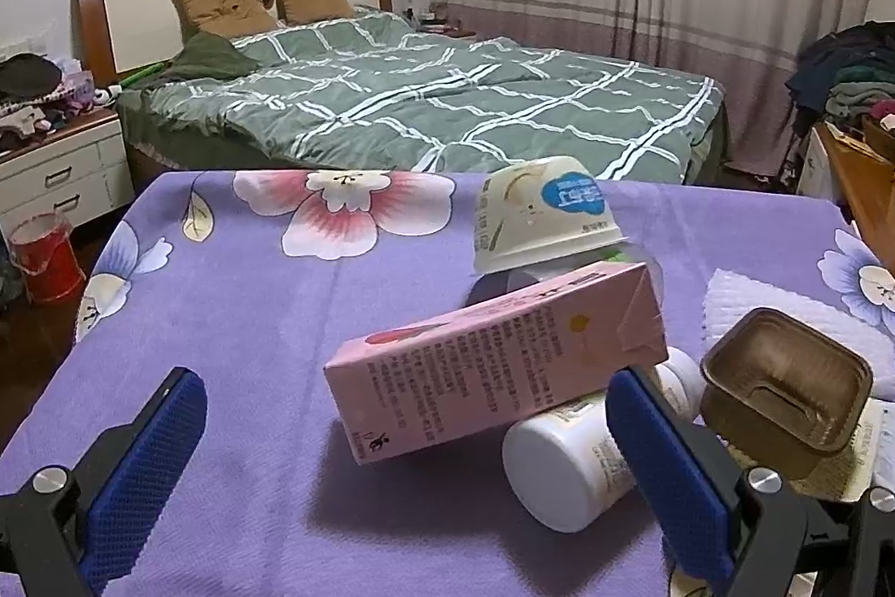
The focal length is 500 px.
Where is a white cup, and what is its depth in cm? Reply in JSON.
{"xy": [547, 215], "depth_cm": 24.1}
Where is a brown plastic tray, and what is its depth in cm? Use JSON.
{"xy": [783, 394], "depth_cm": 16.1}
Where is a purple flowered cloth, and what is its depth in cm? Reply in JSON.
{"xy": [259, 557], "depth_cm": 15.1}
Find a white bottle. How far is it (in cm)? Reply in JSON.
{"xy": [560, 467], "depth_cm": 14.6}
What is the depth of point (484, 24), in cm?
320.0
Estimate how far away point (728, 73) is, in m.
2.309
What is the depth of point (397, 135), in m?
1.027
